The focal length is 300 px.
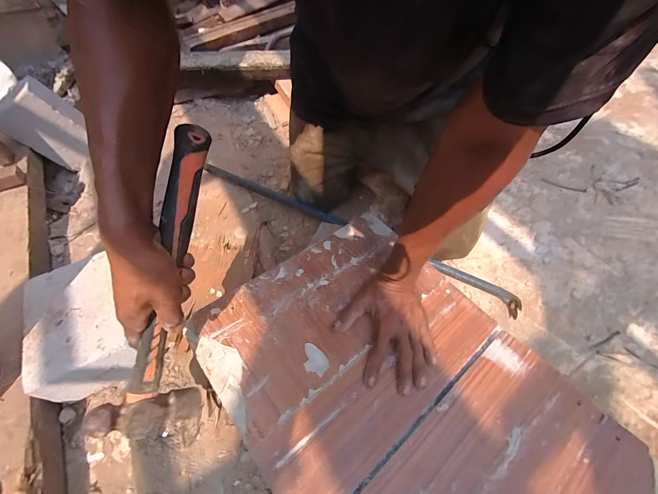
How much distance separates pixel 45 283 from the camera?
49.1cm

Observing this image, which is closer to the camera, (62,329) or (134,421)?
(134,421)

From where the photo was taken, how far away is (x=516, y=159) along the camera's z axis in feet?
0.90

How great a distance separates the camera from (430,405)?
41.1cm

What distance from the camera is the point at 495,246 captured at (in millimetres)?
632

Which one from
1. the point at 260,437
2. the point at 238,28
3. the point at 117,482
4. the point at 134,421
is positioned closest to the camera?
the point at 134,421

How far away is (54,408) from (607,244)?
3.342 ft

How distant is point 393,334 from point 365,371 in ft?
0.22

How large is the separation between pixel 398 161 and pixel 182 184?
0.34m

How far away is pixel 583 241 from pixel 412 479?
0.57 metres

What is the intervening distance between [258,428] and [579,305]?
578 millimetres

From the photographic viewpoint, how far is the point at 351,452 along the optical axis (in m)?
0.37

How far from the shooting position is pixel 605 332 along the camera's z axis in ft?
1.69

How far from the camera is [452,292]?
0.52 meters

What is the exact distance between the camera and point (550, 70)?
196 mm

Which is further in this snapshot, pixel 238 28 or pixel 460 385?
pixel 238 28

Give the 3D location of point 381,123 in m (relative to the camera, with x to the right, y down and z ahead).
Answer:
(0.087, -0.205, 0.502)

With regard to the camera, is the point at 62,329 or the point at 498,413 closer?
the point at 498,413

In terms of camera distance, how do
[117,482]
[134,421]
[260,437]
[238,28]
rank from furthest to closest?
[238,28], [117,482], [260,437], [134,421]

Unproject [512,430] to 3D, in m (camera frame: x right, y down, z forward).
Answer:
(0.240, 0.240, 0.396)

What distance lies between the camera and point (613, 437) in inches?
15.54

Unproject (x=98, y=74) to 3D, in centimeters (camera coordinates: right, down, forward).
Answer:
(-21.1, -15.8, 27.6)

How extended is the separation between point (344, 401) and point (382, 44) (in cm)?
41.1
